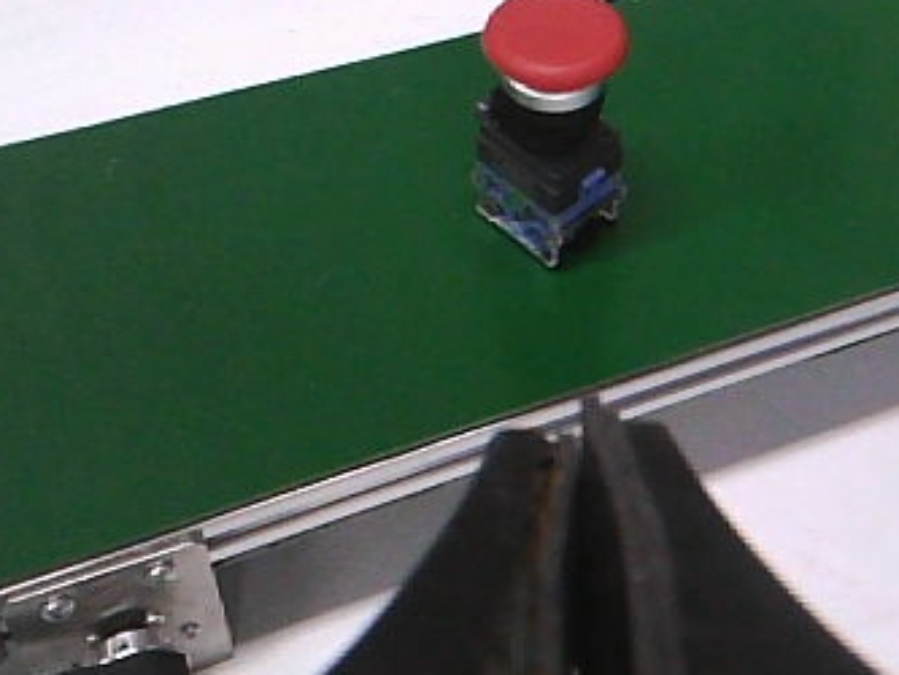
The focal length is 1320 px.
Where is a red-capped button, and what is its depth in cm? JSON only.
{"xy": [554, 39], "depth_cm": 32.5}
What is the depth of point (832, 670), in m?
0.078
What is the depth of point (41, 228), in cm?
38.9
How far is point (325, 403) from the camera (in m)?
0.353
